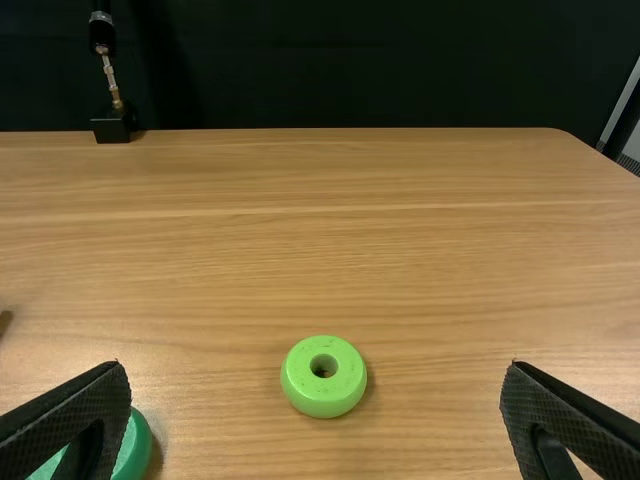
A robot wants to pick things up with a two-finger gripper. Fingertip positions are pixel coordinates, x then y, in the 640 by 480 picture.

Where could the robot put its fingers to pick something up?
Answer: [[265, 377], [381, 386]]

